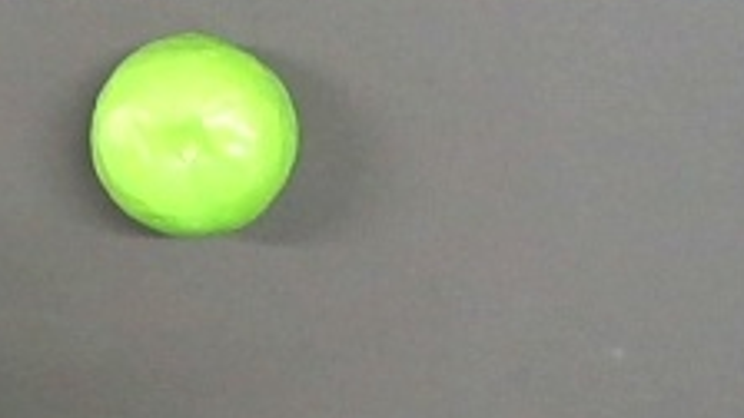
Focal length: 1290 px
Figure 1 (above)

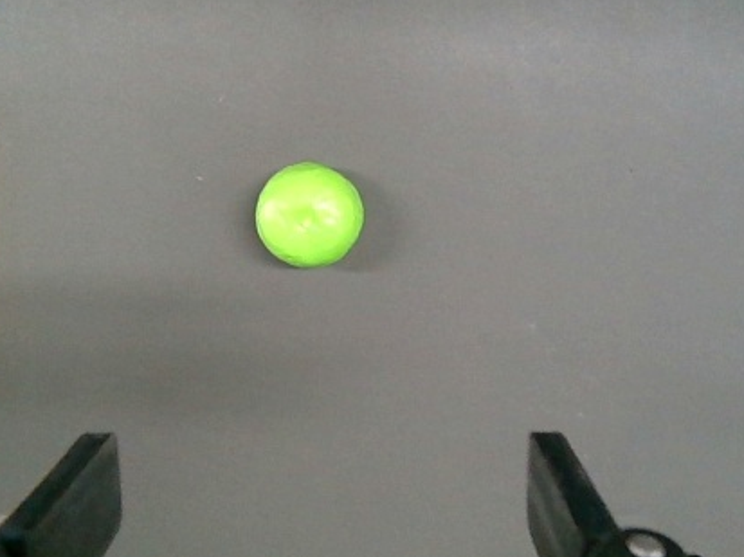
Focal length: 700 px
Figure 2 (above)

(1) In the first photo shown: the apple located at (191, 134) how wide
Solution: 7.7 centimeters
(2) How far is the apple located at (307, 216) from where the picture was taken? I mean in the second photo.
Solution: 48.2 centimeters
